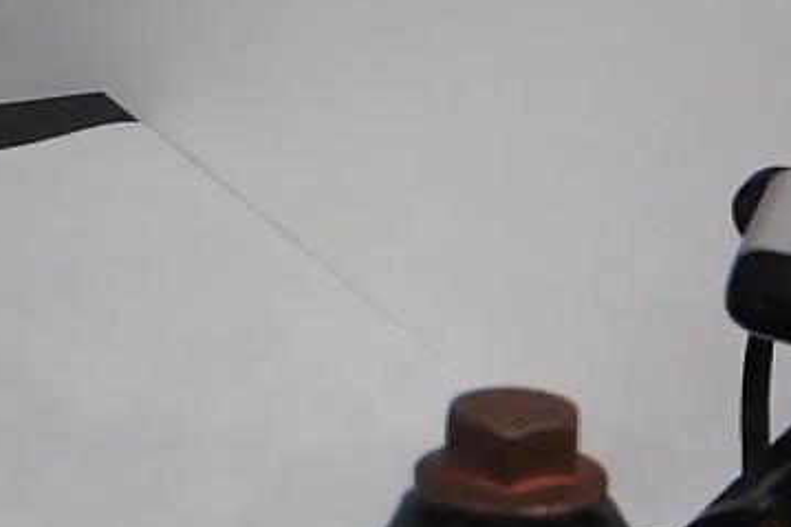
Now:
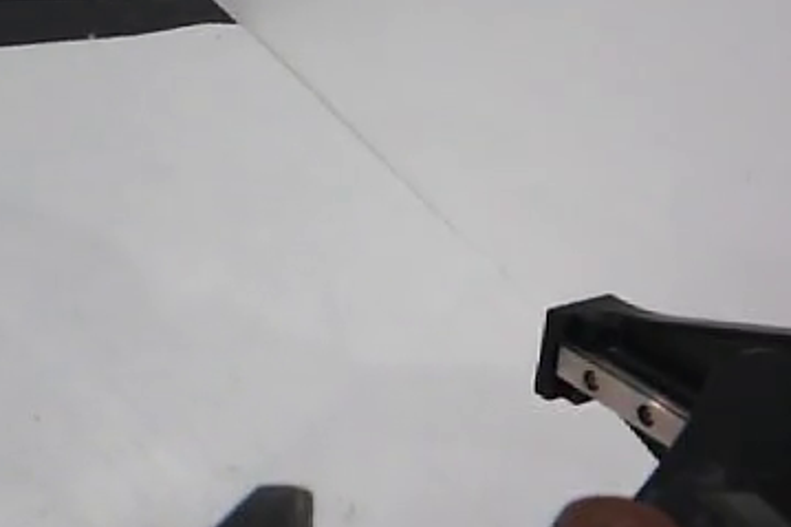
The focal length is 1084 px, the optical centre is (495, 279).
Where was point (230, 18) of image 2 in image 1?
[130, 116]
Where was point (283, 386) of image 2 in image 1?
[205, 488]
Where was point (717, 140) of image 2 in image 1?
[619, 198]
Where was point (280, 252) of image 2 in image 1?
[196, 349]
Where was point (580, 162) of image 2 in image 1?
[490, 230]
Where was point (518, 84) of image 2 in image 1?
[423, 159]
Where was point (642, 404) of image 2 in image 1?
moved
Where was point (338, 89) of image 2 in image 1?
[245, 177]
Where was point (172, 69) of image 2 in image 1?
[73, 174]
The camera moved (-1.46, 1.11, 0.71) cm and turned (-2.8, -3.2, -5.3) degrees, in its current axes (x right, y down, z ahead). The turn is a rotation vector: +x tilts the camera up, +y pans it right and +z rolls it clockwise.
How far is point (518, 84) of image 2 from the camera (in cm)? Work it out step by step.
In image 1: (423, 159)
Lens distortion: small
Corrected for the turn = (423, 159) rotated by (2.8, 3.2, 5.3) degrees = (497, 102)
Disparity in x = 497 − 518 = -21 px
Pixels from centre = 497 − 495 = 2 px
Depth = (focal length × move right − pixels from centre × move ahead) ÷ disparity = (1084 × (-1.46) − 2 × 0.71) ÷ (-21) = (-1582.64 − 1.42) ÷ (-21) = -1584.06 ÷ (-21) = 75.4 cm
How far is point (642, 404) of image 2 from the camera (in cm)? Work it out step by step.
In image 1: it moved, so can't triangulate
Estimated depth ≈ 19.7 cm
